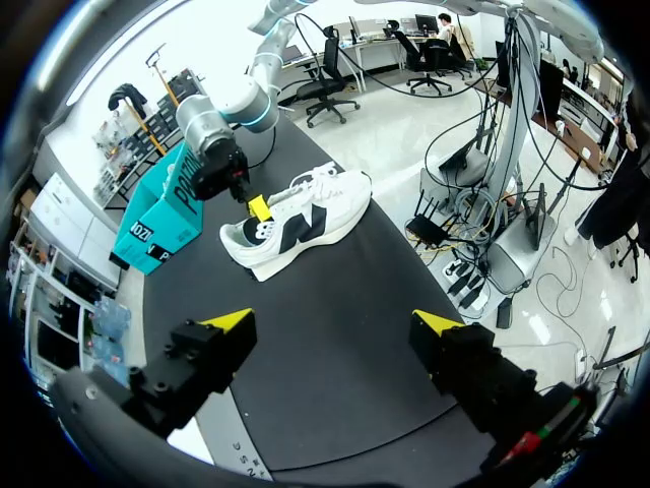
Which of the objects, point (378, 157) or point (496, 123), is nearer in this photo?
point (496, 123)

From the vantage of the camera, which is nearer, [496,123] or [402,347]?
[402,347]

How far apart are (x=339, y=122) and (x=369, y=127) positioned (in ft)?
1.26

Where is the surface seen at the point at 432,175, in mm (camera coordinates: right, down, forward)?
(508, -317, 945)

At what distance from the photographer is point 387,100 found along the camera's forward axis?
7.308ft

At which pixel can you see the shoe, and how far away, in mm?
(300, 219), 347 mm

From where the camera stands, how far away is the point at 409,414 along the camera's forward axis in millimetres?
207

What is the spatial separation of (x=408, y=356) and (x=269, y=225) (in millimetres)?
294

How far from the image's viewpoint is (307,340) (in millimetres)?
307

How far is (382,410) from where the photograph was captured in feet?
0.73

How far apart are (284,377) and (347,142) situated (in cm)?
195.9

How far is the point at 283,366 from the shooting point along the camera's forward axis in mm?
291

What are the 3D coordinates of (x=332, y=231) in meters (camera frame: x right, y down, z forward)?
(0.005, -0.014, 0.378)

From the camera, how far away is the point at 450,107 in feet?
6.21

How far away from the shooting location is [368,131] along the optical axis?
74.87 inches

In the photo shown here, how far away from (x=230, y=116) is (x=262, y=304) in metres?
0.39

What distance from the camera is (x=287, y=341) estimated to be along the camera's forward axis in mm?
313

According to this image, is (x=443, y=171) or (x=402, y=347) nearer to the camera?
(x=402, y=347)
